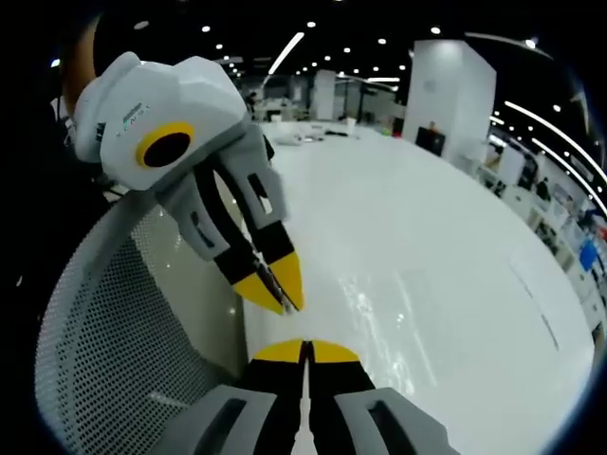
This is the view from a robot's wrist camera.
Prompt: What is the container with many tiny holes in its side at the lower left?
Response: It is a mesh basket or bin.

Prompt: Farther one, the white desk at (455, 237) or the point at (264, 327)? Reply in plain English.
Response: The white desk at (455, 237) lies farther out.

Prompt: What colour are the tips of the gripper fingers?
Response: Yellow

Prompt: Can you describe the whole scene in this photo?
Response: A wrist or gripper camera looks along a long, pale, glossy tabletop in a large indoor space with a dark ceiling and bright lights. Another gripper reaches in from the left, above a mesh basket beside the table. Workstations and people can be seen in the background.

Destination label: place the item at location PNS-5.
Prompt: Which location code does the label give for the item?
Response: PNS-5

